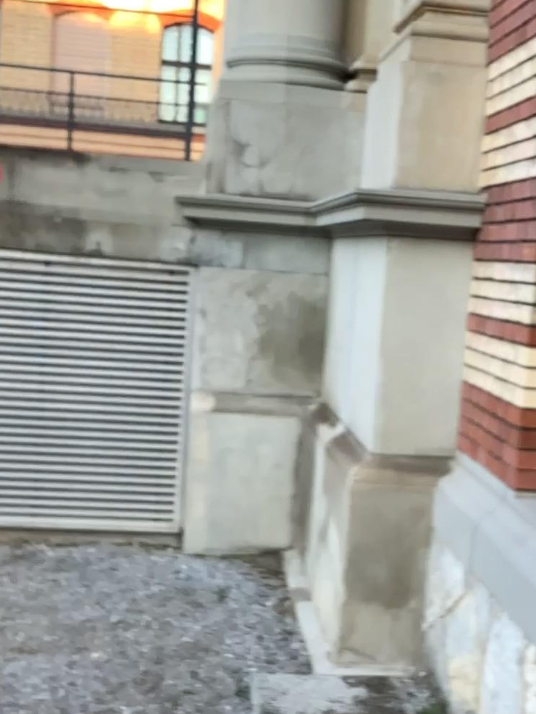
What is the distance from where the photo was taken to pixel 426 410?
15.5 feet

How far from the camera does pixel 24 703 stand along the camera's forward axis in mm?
4180

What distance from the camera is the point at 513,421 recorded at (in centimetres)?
414

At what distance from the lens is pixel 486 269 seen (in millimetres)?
4510

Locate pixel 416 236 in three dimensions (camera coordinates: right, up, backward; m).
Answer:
(0.60, 0.48, -4.65)

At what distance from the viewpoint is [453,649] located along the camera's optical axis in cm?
418

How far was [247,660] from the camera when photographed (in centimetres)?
470

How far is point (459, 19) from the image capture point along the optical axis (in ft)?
15.2

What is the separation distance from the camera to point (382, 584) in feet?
15.5

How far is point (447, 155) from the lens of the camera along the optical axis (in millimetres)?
4624
